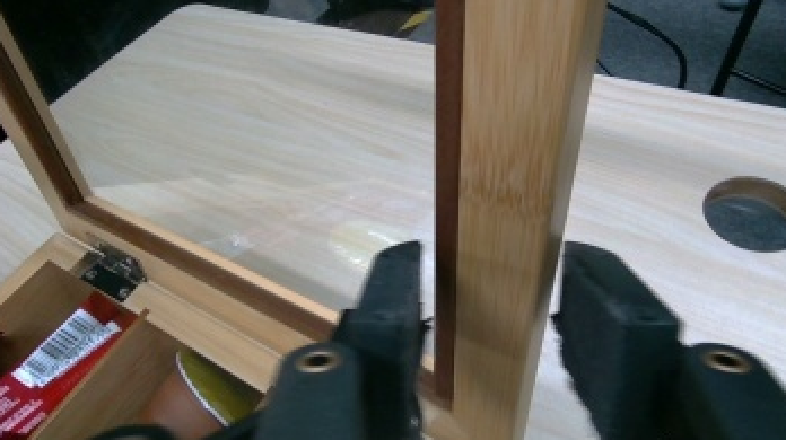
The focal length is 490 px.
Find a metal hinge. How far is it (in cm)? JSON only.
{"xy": [111, 271], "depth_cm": 20.8}
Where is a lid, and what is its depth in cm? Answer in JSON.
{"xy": [222, 129], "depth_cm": 37.0}
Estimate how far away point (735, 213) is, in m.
0.264
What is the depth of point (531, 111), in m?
0.064
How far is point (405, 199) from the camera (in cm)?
30.0
